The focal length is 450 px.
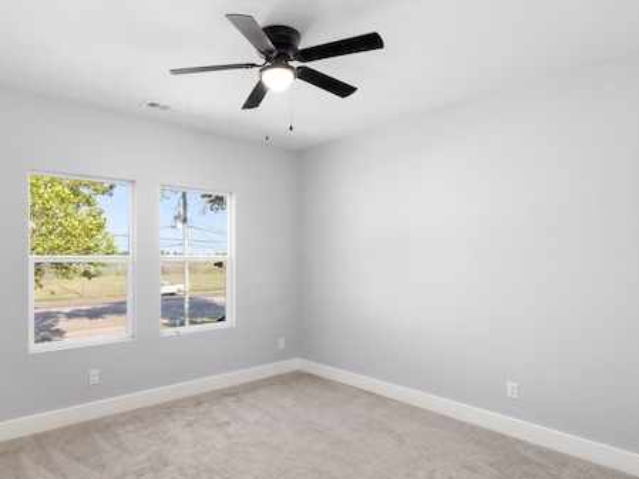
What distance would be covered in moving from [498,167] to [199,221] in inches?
111

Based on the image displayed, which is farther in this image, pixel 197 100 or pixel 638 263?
pixel 197 100

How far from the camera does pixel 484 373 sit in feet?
12.3

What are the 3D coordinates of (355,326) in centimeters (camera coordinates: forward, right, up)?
(475, 36, -91)

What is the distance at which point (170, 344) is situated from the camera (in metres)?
4.15

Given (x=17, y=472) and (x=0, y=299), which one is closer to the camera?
(x=17, y=472)

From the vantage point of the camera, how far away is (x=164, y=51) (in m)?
2.78

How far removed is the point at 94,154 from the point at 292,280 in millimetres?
2564

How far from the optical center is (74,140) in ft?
11.7

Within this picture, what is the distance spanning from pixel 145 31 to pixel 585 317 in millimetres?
3361

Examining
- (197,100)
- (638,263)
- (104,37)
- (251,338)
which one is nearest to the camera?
(104,37)

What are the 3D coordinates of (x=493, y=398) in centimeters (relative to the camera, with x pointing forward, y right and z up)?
(368, 136, -127)

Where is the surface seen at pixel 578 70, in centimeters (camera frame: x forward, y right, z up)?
(333, 175, 115)

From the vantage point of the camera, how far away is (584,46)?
9.80 feet

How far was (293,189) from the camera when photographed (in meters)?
5.33

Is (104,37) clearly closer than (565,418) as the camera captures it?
Yes

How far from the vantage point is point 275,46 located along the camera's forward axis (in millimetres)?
2531

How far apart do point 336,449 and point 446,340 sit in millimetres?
1407

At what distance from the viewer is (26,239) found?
3.26 m

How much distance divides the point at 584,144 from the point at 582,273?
2.89 feet

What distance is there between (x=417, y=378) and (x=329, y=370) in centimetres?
112

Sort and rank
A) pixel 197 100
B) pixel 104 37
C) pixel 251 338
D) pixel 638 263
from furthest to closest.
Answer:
pixel 251 338, pixel 197 100, pixel 638 263, pixel 104 37

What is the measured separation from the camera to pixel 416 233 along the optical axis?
426 cm
